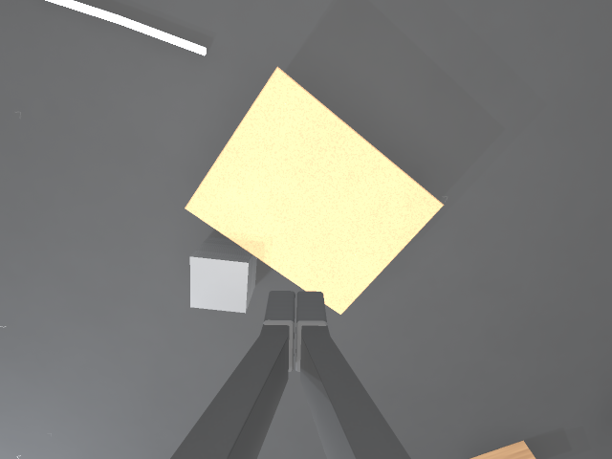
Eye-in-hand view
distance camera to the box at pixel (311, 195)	220 millimeters
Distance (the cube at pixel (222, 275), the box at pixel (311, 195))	89 millimeters
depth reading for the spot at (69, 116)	237 millimeters
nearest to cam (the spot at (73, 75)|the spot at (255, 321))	The spot at (73, 75)
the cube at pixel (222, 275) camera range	231 millimeters
